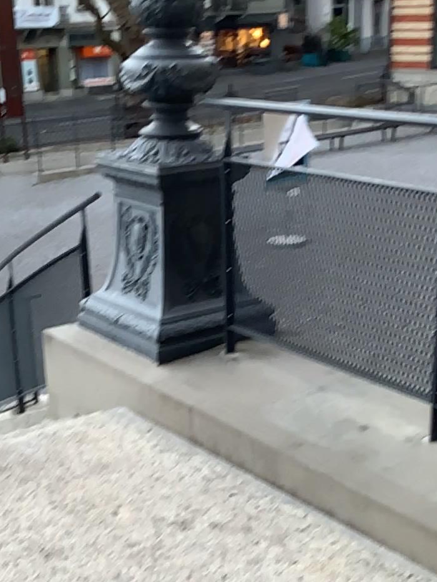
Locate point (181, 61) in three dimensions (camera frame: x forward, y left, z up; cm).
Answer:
(395, 15, 90)

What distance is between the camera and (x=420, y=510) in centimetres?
278

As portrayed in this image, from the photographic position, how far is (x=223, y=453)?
11.3ft

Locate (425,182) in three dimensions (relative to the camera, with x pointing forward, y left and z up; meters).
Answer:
(3.07, -0.63, 0.33)

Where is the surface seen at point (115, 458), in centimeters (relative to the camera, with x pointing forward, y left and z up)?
(347, 36, -59)

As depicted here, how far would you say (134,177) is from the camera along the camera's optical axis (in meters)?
4.10

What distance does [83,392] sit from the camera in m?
4.24

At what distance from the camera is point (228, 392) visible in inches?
142

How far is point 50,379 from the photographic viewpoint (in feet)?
14.6

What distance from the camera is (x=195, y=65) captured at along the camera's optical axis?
3960mm

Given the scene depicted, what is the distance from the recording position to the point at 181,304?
4.11 metres

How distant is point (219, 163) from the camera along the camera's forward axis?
13.2 ft
